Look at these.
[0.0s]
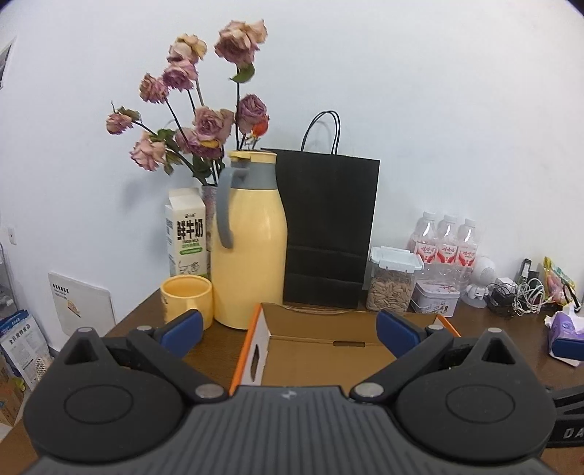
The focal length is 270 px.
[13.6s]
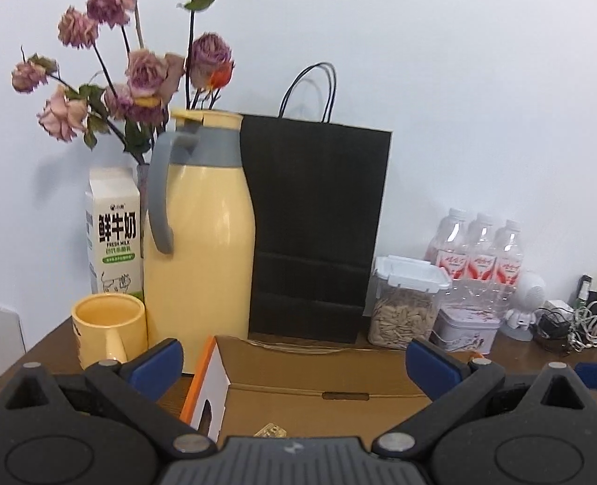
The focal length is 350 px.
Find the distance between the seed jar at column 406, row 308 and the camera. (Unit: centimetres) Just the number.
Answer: 51.1
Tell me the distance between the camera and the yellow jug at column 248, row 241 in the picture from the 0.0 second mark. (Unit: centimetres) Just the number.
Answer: 44.1
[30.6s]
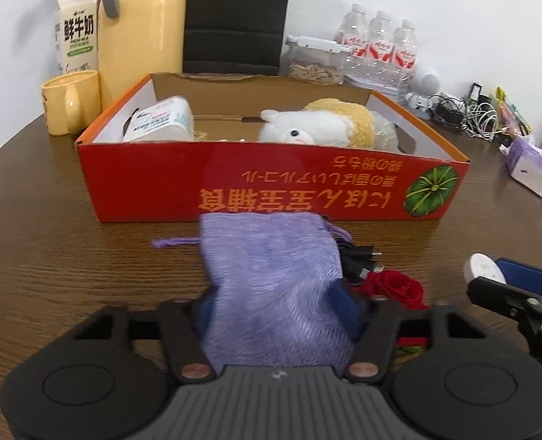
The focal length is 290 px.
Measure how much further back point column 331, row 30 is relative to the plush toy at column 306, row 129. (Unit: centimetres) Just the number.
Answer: 29.1
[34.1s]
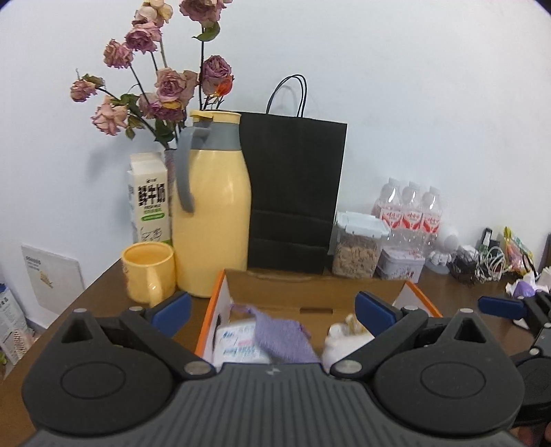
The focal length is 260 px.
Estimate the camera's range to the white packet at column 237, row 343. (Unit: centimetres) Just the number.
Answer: 26.9
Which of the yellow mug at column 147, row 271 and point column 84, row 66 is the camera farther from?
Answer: point column 84, row 66
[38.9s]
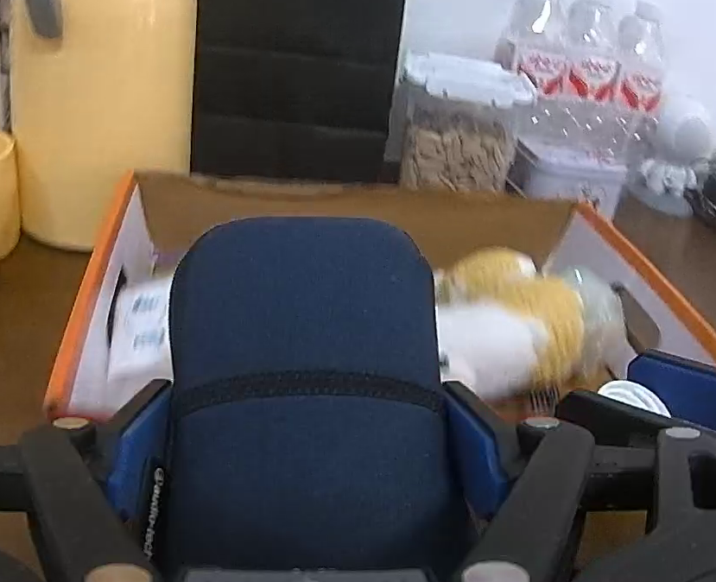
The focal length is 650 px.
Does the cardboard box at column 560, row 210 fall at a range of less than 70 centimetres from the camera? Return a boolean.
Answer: True
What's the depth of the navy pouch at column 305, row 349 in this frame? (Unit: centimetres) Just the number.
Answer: 13.6
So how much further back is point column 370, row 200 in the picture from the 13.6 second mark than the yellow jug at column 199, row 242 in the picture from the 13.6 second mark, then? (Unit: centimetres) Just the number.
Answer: 12.2
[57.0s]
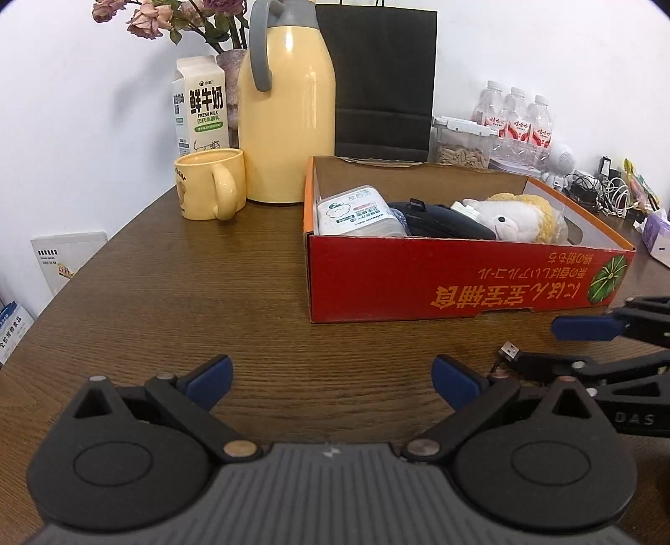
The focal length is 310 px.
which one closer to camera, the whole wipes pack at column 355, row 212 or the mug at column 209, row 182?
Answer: whole wipes pack
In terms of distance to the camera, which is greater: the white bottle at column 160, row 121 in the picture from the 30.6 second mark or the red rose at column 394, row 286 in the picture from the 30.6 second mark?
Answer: white bottle
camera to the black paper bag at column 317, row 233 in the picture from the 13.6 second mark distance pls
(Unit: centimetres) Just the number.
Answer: 51.3
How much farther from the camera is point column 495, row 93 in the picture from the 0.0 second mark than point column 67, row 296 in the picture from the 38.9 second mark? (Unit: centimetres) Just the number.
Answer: 12.6
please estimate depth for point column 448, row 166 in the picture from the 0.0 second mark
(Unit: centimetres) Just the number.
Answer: 60.2
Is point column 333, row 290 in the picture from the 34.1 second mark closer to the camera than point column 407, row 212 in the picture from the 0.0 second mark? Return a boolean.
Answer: True
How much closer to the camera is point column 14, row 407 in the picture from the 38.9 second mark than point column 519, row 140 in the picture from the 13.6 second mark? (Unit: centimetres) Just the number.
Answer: 27.4
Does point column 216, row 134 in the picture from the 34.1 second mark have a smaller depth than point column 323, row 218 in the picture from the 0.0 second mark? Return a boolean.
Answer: True
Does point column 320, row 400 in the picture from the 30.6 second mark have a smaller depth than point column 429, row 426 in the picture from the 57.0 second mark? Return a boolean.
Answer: True
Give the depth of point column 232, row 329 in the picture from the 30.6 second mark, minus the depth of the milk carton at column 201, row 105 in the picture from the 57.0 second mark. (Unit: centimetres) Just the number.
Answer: -27.4
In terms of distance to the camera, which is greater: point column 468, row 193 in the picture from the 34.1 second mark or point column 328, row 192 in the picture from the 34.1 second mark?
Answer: point column 468, row 193 in the picture from the 34.1 second mark
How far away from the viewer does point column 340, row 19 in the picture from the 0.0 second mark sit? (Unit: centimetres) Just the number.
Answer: 52.8
